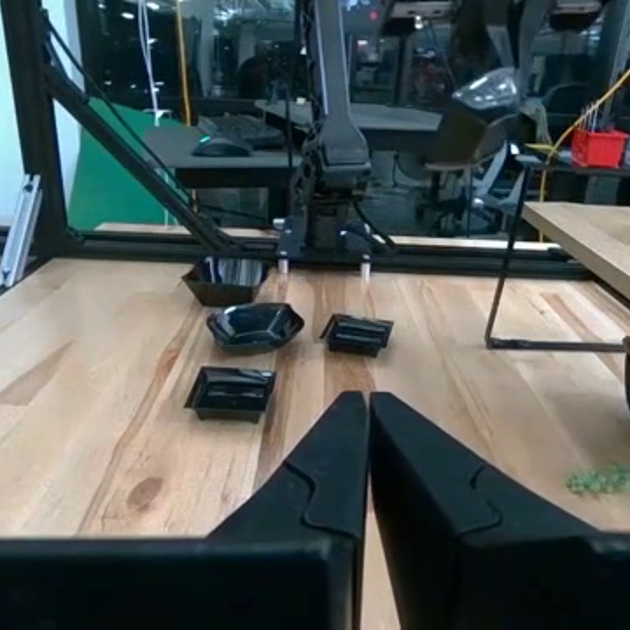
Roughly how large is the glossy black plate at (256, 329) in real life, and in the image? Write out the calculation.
True size ≈ 8.5 cm
Edges: (209, 328), (301, 328)
Size in pixels = 301 - 209 = 92 px
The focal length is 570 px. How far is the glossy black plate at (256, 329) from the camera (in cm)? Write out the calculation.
Distance = focal length · true size / size in pixels = 570 · 8.5 / 92 = 52.7 cm
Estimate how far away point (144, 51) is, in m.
3.429
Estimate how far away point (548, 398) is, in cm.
46.8
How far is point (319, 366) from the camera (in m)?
0.500
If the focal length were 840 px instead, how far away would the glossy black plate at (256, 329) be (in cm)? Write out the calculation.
Distance = focal length · true size / size in pixels = 840 · 8.5 / 92 = 77.6 cm
